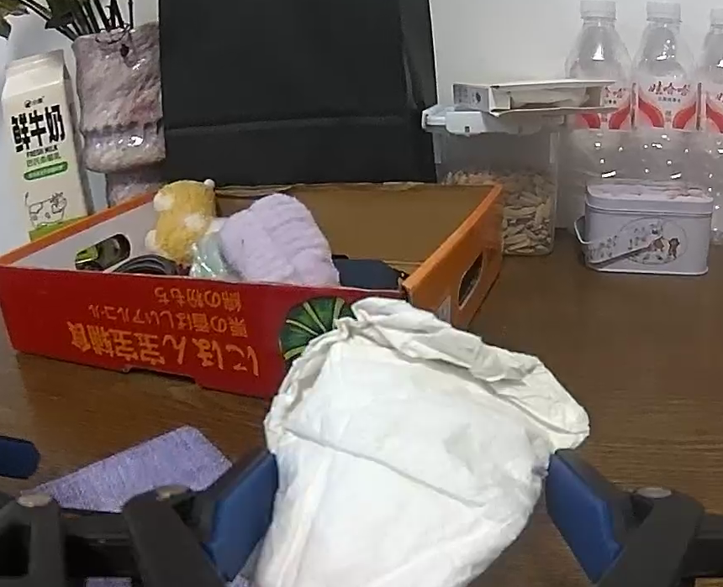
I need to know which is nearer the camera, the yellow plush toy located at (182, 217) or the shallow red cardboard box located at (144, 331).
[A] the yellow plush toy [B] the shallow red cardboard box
[B]

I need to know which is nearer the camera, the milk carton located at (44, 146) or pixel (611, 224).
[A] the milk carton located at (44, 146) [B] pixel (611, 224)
[B]

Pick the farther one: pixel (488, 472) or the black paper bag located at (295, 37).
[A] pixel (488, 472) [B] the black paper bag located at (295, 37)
[B]

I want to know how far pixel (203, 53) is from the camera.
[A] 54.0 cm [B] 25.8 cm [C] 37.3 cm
[A]

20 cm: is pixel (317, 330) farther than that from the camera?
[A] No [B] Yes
[B]

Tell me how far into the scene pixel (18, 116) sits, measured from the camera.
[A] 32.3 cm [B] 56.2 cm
[B]

